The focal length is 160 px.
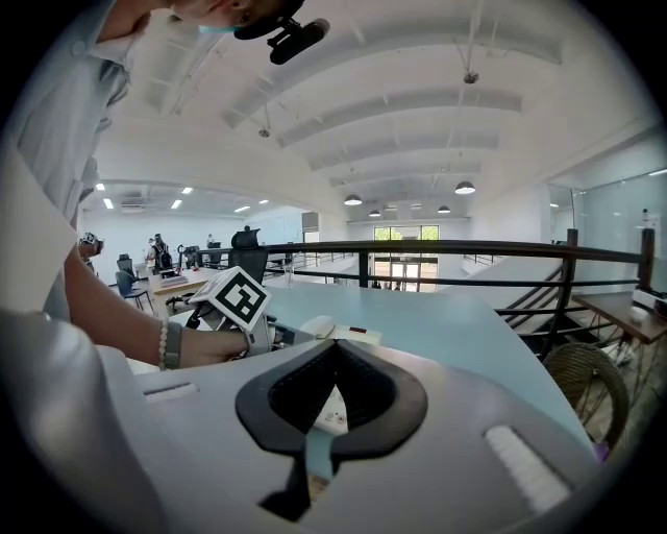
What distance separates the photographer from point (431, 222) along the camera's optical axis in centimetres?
566.3

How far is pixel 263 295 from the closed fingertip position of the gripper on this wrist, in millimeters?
135

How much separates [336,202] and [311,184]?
5.126 ft

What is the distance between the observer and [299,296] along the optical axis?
2.592 ft

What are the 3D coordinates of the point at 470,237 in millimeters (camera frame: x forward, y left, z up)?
(5002, -5330, 1019)

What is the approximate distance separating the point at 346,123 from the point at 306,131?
3.313 ft

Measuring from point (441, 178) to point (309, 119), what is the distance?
4743 millimetres

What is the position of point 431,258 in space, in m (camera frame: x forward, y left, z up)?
(6.580, -4.485, 0.234)

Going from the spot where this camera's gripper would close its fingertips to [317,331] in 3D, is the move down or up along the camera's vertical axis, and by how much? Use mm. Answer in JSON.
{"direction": "down", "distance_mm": 86}

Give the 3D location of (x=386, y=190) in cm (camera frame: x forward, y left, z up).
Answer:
(569.8, -201.9, 286.7)

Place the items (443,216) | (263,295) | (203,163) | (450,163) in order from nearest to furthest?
1. (263,295)
2. (203,163)
3. (450,163)
4. (443,216)

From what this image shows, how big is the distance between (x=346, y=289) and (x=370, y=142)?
4.580 m

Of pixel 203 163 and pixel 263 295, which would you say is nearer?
pixel 263 295

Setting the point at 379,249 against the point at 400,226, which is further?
the point at 400,226

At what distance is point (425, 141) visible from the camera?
325.5 cm

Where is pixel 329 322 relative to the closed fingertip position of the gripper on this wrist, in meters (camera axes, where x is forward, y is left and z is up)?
(0.236, 0.004, -0.082)

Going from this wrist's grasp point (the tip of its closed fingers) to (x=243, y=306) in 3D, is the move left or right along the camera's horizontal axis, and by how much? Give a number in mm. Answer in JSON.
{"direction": "left", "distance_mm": 107}

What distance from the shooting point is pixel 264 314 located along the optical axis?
195 millimetres

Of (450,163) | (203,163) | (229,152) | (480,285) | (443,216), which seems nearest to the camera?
(480,285)

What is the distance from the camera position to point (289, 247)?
1.225m

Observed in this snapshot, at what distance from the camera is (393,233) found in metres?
6.024

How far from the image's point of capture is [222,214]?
523.5 centimetres

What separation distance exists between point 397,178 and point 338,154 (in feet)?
7.768

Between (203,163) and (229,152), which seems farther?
(229,152)

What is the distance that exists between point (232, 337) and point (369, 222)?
6487 mm

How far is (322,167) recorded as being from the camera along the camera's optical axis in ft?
15.552

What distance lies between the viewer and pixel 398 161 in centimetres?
424.7
